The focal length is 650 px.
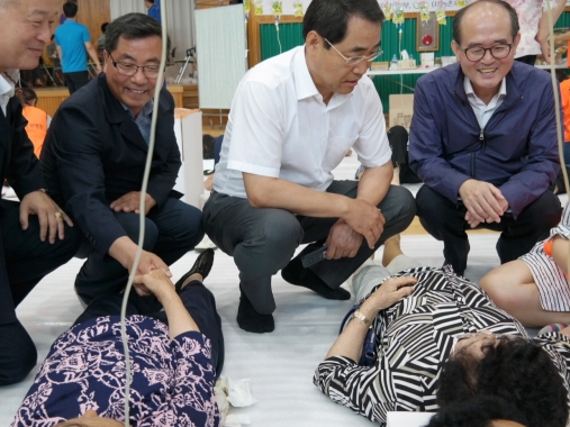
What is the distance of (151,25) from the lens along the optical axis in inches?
76.9

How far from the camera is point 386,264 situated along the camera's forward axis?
2.48 metres

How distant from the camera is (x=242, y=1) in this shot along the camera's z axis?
23.9 feet

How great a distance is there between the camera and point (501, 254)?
248 centimetres

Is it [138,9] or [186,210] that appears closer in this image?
[186,210]

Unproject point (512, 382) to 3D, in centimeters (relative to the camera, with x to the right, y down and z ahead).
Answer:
(39, 29, 116)

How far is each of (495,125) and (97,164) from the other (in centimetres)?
136

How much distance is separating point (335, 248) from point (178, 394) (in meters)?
0.93

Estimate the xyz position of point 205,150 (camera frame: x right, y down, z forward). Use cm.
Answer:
(-58, -46, 470)

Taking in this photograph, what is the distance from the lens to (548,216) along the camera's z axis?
2.26 metres

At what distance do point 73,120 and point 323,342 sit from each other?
1.05 m

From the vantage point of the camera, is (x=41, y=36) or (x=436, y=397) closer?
(x=436, y=397)

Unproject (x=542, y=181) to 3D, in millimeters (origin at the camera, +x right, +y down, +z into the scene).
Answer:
(860, -108, 2246)

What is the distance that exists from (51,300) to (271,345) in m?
0.90

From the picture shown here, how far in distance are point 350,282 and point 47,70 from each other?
324 inches

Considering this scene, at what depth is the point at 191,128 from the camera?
3244mm

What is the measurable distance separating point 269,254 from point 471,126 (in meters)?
0.91

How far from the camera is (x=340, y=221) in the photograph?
6.89 feet

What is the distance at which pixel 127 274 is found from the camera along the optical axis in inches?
85.5

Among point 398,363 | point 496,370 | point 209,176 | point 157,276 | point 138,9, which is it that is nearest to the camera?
point 496,370

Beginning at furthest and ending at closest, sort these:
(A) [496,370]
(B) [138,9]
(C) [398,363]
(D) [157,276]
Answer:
(B) [138,9] > (D) [157,276] > (C) [398,363] > (A) [496,370]

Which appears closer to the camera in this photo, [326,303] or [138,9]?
[326,303]

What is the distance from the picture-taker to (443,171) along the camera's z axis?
2.30 meters
